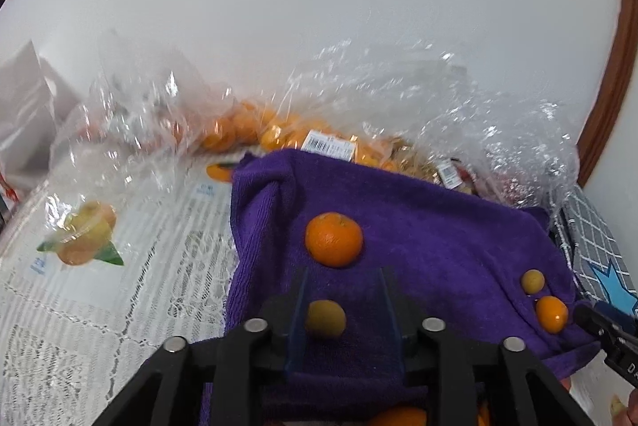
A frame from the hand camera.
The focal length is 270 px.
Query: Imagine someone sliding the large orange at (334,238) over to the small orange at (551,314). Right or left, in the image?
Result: right
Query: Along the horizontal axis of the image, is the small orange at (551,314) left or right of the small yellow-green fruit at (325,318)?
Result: right
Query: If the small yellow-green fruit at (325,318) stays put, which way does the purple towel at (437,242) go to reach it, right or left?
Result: left
